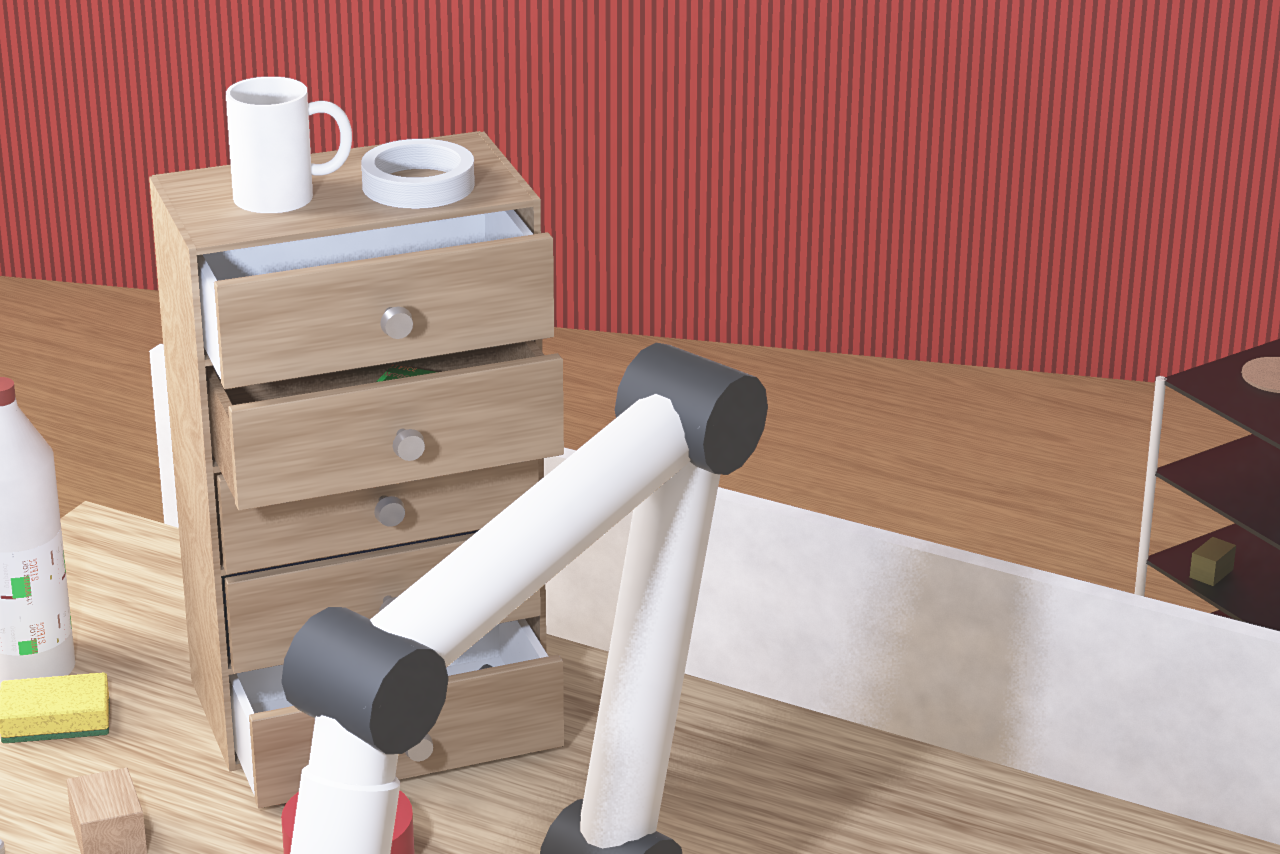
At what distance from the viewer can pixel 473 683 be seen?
262.5cm

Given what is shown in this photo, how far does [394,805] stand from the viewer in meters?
2.089

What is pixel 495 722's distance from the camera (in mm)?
2653

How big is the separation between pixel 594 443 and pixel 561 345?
3.035 metres

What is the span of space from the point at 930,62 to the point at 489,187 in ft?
8.180

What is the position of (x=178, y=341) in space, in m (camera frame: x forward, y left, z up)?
(2.546, 0.408, 0.076)

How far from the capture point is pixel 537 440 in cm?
252.1

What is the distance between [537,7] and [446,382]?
2.638 m

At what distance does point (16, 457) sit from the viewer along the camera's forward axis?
268.1 cm

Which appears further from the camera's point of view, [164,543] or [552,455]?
[164,543]

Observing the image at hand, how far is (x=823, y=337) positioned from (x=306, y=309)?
2852 mm

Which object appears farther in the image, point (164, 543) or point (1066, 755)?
point (164, 543)

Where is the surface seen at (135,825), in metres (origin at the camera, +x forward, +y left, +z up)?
(2.536, 0.445, -0.351)

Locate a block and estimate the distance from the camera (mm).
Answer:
[106, 813], 2530 mm

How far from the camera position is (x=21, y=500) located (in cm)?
269.2

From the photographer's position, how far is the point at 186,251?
242.9 centimetres

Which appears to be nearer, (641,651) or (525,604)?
(641,651)

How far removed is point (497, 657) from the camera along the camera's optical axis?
282.5cm
